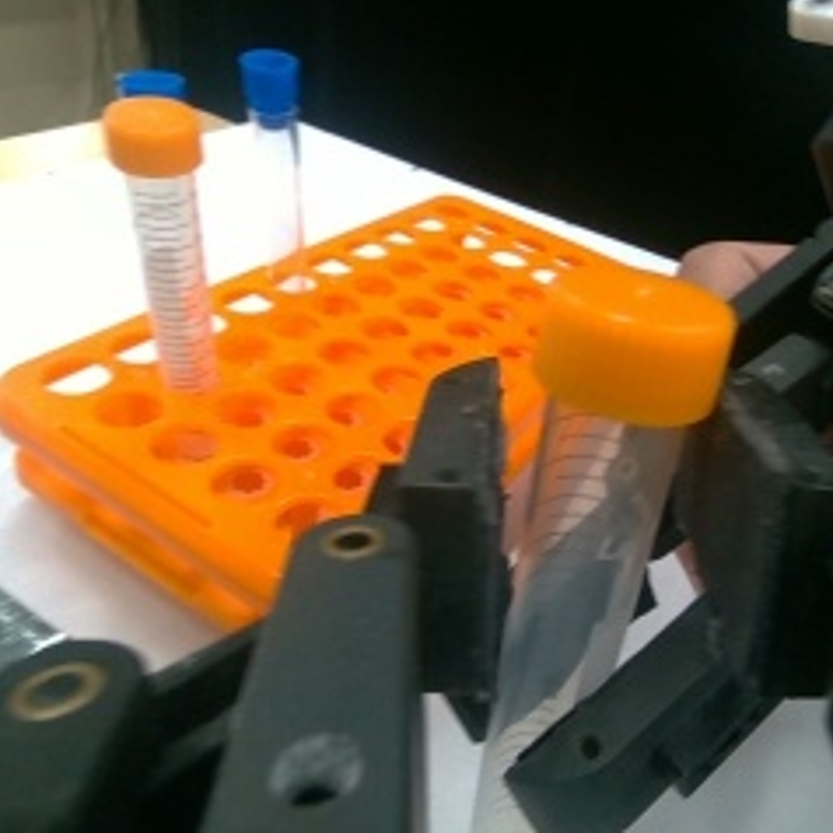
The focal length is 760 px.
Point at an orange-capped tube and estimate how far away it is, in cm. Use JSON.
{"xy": [635, 330], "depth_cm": 7.5}
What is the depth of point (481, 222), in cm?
36.9
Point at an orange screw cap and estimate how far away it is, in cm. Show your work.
Position in the image: (152, 124)
Opposite edges: (152, 99), (152, 176)
Span in the image = 176 - 99 = 77 px
Actual span ≈ 1.8 cm
Distance = focal length × actual span / span in the image = 760 × 1.8 / 77 = 17.8 cm
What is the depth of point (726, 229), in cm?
106.7
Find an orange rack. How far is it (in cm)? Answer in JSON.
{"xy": [190, 477], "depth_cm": 19.8}
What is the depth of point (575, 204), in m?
1.166
